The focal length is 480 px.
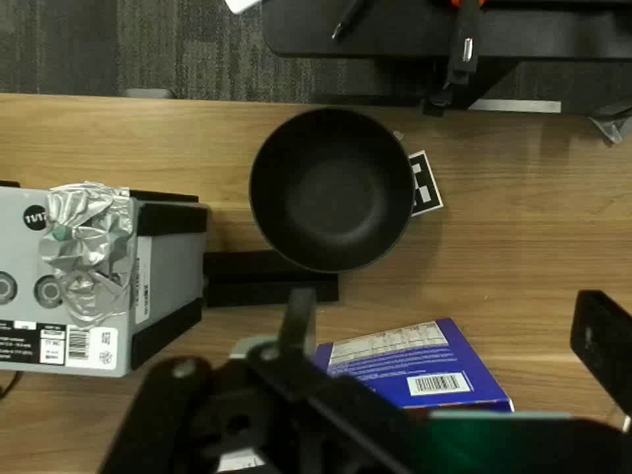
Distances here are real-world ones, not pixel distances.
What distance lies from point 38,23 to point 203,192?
105.7 cm

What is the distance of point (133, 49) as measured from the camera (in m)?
1.289

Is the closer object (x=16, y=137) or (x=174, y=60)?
(x=16, y=137)

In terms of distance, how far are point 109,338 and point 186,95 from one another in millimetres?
1017

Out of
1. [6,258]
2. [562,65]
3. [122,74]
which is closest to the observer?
[6,258]

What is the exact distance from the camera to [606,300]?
0.456ft

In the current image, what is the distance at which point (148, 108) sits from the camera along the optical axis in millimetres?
585

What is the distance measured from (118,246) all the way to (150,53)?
1.069 metres

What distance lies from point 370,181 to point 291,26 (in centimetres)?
19.7

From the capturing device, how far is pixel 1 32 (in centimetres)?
132.5

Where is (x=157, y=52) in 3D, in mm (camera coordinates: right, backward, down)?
(-404, -1282, -473)

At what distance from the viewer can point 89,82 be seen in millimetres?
1305

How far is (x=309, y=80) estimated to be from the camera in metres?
1.248

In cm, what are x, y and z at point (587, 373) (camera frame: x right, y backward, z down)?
(32.7, -55.7, 16.5)

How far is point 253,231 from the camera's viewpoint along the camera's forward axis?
0.582m

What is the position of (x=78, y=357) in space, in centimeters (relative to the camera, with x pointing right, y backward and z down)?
(-18.0, -38.4, 9.2)

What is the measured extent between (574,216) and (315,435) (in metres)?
0.552

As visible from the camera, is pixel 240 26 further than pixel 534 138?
Yes

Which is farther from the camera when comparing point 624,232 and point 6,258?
point 624,232

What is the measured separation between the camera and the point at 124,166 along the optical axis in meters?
0.591

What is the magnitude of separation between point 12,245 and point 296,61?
995 millimetres

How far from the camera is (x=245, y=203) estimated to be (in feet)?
1.907

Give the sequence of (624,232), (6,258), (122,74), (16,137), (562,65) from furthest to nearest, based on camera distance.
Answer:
(122,74), (562,65), (16,137), (624,232), (6,258)
